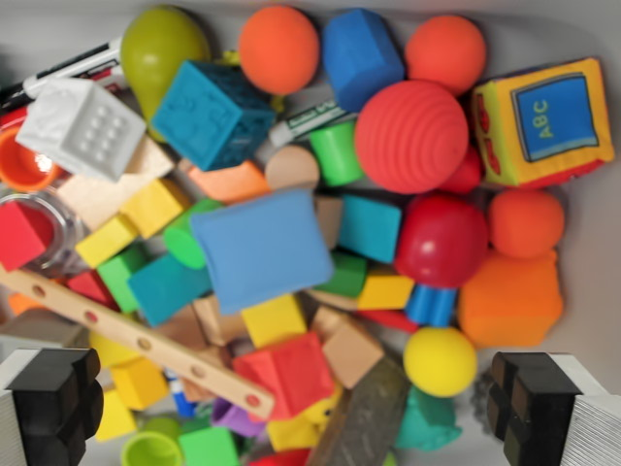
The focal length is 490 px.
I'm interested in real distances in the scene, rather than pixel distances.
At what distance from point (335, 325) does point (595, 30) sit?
1.009 feet

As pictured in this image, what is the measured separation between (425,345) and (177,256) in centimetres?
22.4

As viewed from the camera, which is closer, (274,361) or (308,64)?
(308,64)

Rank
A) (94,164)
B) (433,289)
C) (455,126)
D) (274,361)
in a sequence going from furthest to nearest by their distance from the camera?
(433,289) → (274,361) → (94,164) → (455,126)

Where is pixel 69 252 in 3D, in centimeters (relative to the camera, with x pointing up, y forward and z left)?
(-1.6, 43.0, 21.6)

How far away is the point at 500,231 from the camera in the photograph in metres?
0.408

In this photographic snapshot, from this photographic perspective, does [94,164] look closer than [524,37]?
Yes

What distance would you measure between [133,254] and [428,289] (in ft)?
0.834

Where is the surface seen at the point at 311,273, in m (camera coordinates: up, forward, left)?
(-0.029, 0.363, 0.005)

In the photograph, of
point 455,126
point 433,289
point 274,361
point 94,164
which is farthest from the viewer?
point 433,289

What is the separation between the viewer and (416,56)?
364 millimetres

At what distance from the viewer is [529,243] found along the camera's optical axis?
401mm

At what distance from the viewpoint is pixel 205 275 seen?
1.399ft

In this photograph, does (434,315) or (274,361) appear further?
(434,315)

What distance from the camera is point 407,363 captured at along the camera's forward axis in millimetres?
436

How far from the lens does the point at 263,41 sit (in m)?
0.343

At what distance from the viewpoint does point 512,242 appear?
0.405 metres

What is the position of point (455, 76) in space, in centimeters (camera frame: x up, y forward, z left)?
(11.7, 36.5, -10.2)

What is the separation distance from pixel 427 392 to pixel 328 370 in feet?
0.298

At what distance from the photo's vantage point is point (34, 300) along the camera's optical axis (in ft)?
1.410

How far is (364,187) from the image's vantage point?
1.414 feet

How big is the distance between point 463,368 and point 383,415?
8.0cm

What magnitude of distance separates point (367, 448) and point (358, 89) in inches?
11.34
